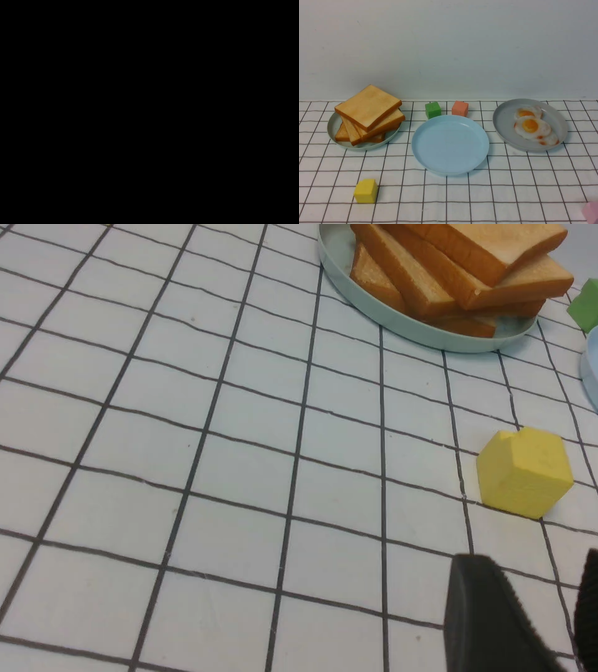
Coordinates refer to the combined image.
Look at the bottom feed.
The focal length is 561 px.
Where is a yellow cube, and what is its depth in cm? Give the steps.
Location: (523, 473)
Opposite edges: (477, 457), (573, 484)
Size in pixels = √((573 - 477)² + (484 - 457)²) = 100 px
True size ≈ 5.3 cm
Depth = focal length × true size / size in pixels = 561 × 5.3 / 100 = 29.7 cm
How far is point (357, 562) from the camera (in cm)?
25.4
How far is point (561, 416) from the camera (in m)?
0.39
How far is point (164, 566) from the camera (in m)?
0.22
